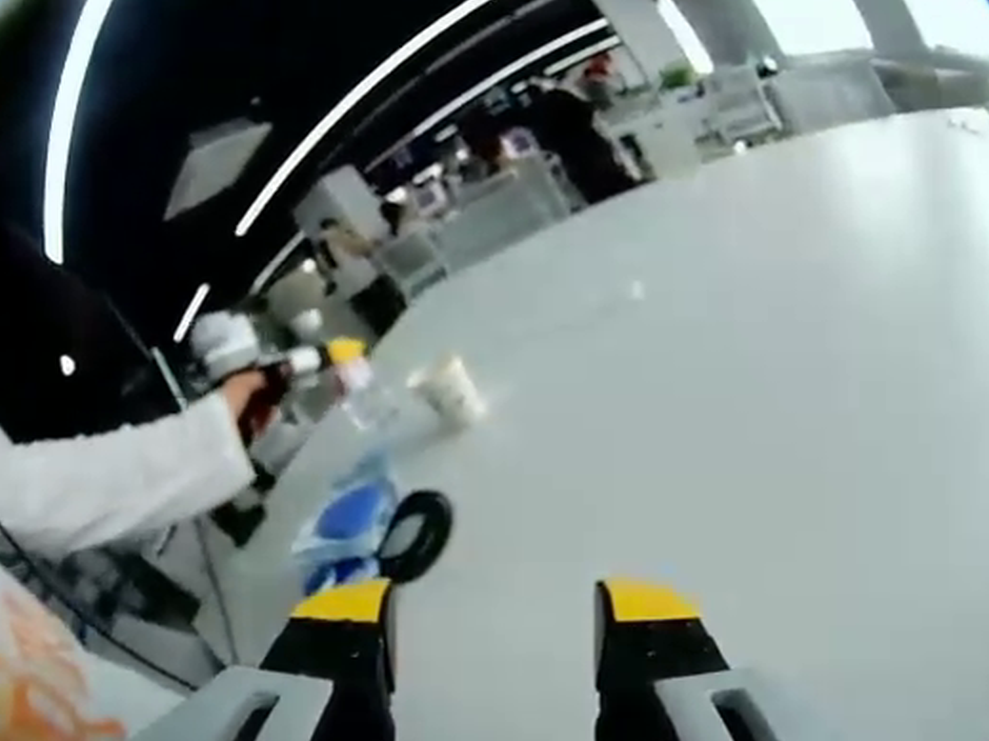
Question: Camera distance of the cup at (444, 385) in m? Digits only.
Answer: 0.456

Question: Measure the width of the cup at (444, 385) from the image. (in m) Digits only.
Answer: 0.058

